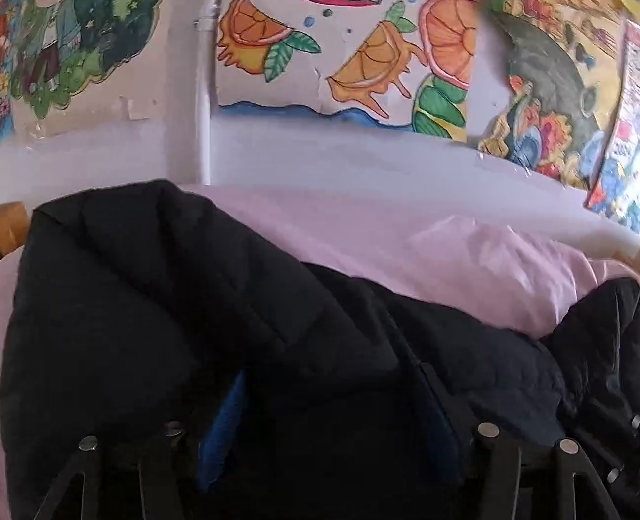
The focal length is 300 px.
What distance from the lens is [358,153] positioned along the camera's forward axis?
298mm

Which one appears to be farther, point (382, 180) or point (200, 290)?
point (382, 180)

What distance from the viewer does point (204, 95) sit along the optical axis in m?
0.25

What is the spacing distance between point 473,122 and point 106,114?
396 mm

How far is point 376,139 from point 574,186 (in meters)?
0.32

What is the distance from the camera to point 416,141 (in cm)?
29.1

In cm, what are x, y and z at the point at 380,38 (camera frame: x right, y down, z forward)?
(5.5, -21.1, 22.6)

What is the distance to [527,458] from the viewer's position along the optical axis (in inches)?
2.08

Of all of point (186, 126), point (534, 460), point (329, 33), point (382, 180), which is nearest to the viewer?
point (534, 460)

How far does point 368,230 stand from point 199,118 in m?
0.20

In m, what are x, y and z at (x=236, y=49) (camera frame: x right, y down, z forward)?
(-0.076, -0.194, 0.220)

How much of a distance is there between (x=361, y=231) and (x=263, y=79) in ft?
0.55

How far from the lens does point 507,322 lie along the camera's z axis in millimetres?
206

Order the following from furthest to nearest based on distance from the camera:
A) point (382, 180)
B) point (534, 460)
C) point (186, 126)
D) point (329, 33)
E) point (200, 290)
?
point (382, 180), point (186, 126), point (329, 33), point (200, 290), point (534, 460)

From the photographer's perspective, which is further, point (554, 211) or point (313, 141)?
point (554, 211)

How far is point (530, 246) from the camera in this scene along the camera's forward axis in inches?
11.39

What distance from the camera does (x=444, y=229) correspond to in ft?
0.91

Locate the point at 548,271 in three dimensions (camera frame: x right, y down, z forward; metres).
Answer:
(0.256, 0.006, 0.270)

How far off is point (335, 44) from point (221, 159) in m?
0.16

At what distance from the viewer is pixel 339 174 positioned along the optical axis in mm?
310

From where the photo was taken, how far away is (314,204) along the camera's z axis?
0.26 metres

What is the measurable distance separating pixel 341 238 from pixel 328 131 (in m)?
0.13

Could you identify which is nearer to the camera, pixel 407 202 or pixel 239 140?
pixel 239 140
